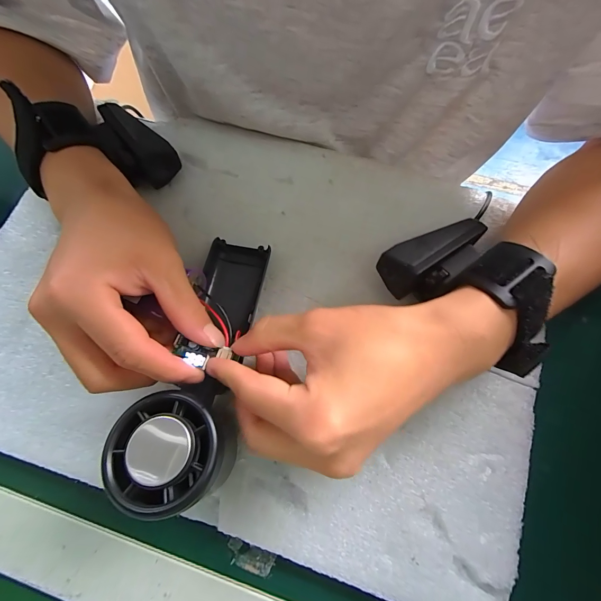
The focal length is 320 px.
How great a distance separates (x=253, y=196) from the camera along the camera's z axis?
9.86 inches

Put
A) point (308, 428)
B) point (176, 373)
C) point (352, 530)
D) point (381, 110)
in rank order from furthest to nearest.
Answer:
point (381, 110) > point (352, 530) > point (176, 373) > point (308, 428)

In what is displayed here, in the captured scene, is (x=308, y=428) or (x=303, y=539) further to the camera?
(x=303, y=539)

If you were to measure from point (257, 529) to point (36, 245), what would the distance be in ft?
0.839

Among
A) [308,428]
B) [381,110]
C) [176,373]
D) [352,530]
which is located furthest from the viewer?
[381,110]

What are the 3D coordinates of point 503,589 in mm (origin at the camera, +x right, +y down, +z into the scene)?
(113, 161, 177)

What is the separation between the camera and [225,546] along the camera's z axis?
19.4cm

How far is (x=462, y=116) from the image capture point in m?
0.228

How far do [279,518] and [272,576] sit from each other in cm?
3.5

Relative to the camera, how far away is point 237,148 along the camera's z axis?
259mm

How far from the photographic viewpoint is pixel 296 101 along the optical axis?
0.240m

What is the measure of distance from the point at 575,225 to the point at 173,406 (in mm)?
239

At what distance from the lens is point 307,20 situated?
174 mm

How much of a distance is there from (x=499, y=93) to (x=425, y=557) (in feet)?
0.936

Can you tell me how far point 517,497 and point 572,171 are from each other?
21.1cm

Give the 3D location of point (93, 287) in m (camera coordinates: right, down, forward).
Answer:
(-0.095, -0.006, 0.146)

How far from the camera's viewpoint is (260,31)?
187 mm

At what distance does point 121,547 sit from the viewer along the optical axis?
19.6cm

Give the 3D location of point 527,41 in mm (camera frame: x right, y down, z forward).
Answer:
(128, -146, 178)

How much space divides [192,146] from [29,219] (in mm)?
139

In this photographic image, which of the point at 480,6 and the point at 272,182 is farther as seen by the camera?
the point at 272,182

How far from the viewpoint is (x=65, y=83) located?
0.250 m

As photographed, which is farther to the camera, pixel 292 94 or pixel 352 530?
pixel 292 94
